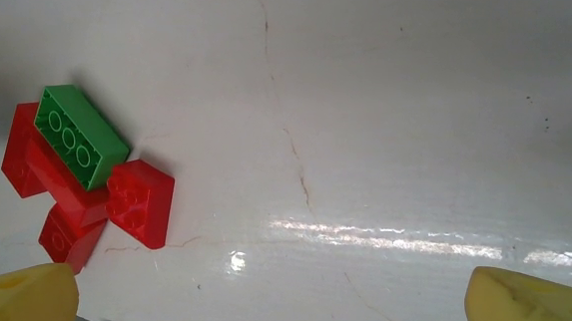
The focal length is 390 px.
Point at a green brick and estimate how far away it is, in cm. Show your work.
Location: (85, 142)
Edges: (55, 151), (100, 115)
Size in pixels = √((100 - 55)² + (151 - 115)²) = 58 px
Physical size ≈ 3.7 cm
Distance from the camera = focal length × physical size / size in pixels = 390 × 3.7 / 58 = 24.9 cm
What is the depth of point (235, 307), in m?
0.218
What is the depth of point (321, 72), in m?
0.165
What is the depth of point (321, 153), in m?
0.172
